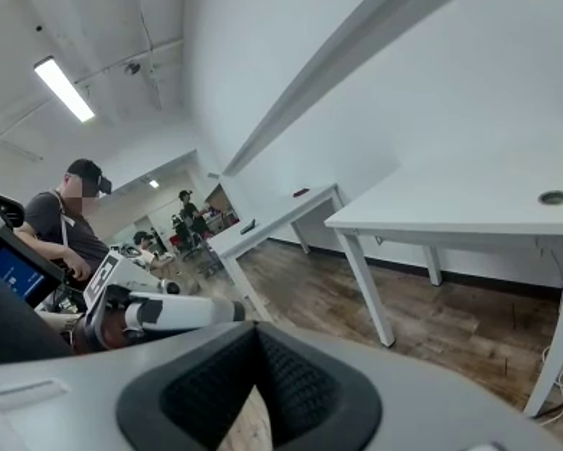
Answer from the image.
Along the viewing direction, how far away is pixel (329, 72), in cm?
Looks like 109.1 cm.
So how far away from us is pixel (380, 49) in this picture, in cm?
Around 78.9 cm.
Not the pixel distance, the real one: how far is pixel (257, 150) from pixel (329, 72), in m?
approx 1.386 m
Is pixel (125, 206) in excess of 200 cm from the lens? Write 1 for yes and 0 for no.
1
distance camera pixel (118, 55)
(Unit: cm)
Close to 167.1 cm.
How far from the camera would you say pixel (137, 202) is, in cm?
Pixel (137, 202) sits about 391.4 cm away.
